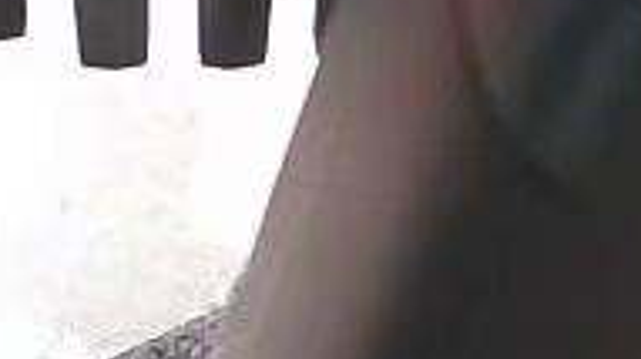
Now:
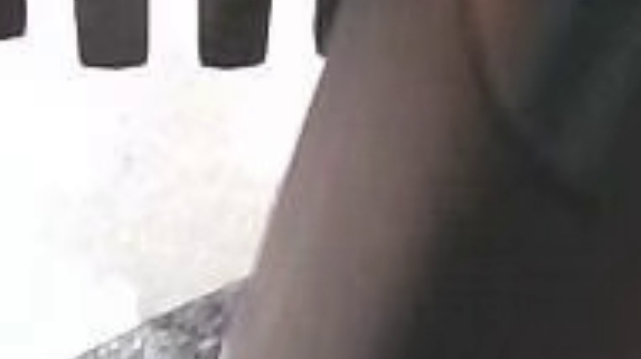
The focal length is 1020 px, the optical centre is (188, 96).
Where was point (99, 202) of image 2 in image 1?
[42, 248]
